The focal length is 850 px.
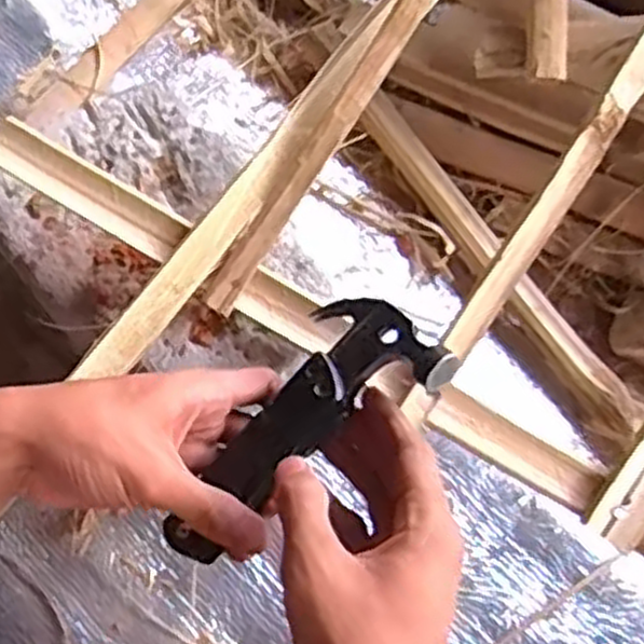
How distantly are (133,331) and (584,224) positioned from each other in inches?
13.15

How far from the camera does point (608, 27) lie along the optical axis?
0.571m

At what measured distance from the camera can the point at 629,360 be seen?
0.608 m

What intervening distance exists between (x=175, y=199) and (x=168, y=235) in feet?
0.142

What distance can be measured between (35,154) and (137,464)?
0.192 metres

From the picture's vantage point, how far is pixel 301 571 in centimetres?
34.7

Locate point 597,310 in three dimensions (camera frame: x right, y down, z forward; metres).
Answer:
(0.184, -0.008, 0.625)

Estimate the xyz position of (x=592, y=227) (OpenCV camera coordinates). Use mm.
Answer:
(178, -64, 615)

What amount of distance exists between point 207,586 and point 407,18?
0.344m

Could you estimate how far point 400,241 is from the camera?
24.18 inches

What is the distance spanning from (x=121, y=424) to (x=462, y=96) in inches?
15.55

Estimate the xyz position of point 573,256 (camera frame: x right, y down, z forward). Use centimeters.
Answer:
(16.6, -4.4, 61.4)

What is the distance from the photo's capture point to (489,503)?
1.794 ft

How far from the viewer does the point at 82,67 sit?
623mm

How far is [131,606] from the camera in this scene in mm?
499

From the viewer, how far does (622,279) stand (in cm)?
61.6

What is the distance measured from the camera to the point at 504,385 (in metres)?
0.596

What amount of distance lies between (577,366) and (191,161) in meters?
0.283
